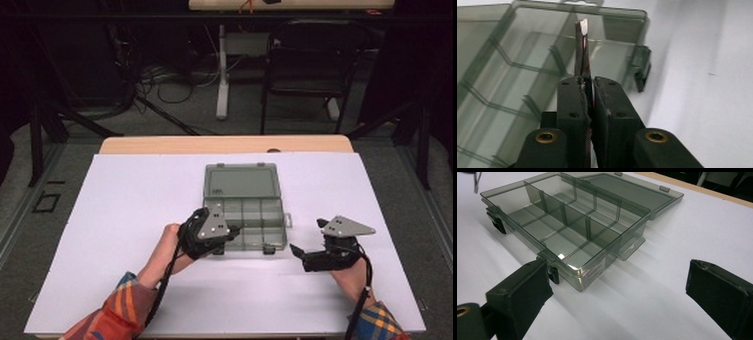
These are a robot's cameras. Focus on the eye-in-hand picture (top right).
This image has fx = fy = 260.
[INFO] depth to the thin metal blade at column 583, row 46: 11.0 centimetres.
[INFO] less depth (the surface at column 604, row 93 vs the surface at column 564, row 149): The surface at column 564, row 149.
[INFO] viewer distance to the surface at column 619, row 53: 24.2 centimetres.
[INFO] camera-to-surface at column 744, row 3 distance: 25.7 centimetres.
[INFO] camera depth of the surface at column 662, row 62: 23.3 centimetres.
[INFO] lens-to-surface at column 741, row 55 distance: 22.7 centimetres.
[INFO] the thin metal blade at column 583, row 46 → the surface at column 509, row 65 length: 16.6 centimetres.
